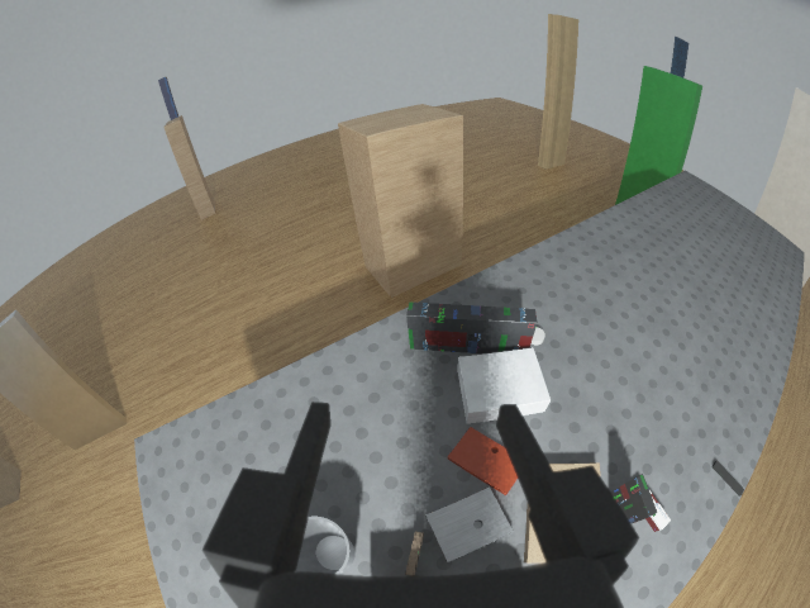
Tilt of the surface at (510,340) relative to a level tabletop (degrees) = 90
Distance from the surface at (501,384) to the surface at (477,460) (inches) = 4.3
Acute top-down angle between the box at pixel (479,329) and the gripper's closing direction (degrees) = 9
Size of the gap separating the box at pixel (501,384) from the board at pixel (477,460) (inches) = 0.3
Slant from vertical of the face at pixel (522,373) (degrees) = 90
